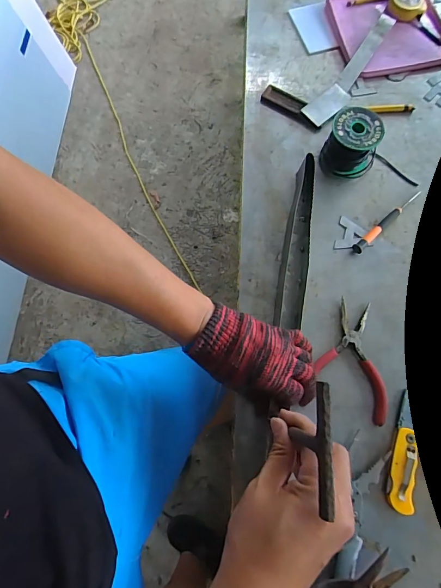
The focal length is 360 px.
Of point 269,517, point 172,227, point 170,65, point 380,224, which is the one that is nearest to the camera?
point 269,517

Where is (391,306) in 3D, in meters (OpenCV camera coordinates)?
(0.231, 0.017, 0.488)

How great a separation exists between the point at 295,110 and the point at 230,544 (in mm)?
585

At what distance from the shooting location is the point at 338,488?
0.873 ft

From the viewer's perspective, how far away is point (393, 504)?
1.314 ft

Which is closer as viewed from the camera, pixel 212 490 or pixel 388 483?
pixel 388 483

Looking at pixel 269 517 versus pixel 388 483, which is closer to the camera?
pixel 269 517

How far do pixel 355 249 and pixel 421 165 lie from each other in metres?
0.19

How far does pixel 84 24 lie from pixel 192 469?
1919mm

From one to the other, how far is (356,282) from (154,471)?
1.193ft

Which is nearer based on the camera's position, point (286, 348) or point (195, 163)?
point (286, 348)

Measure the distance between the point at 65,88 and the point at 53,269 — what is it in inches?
61.35

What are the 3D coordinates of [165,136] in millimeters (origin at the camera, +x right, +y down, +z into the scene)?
(-230, -653, 1497)

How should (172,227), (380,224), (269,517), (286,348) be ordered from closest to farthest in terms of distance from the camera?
1. (269,517)
2. (286,348)
3. (380,224)
4. (172,227)

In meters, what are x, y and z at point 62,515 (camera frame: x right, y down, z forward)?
(-0.146, 0.206, 0.335)

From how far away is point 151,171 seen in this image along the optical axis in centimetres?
143.2

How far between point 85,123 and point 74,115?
5.4 centimetres

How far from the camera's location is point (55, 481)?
0.33 metres

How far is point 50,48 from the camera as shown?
1.41 meters

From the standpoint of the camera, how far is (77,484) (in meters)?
0.36

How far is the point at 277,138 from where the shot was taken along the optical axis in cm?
57.4

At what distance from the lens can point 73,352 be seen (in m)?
0.43

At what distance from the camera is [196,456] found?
112.0cm
